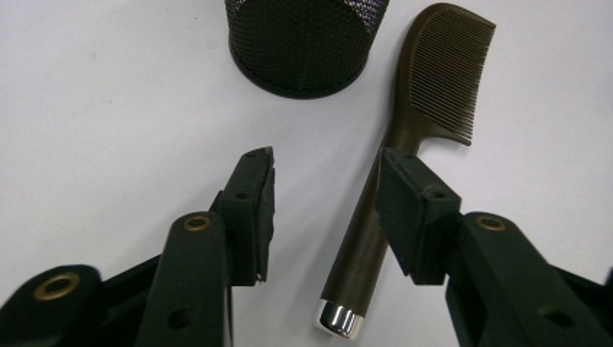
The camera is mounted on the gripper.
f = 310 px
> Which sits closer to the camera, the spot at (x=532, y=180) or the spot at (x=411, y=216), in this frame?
spot at (x=411, y=216)
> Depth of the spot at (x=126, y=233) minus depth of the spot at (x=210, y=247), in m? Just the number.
0.07
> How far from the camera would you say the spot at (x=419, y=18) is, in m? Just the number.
0.20
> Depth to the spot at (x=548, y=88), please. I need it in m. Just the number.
0.20
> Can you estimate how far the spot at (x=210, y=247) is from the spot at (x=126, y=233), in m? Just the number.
0.10
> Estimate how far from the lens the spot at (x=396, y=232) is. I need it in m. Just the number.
0.09
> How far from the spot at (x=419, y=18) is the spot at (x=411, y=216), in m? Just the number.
0.17
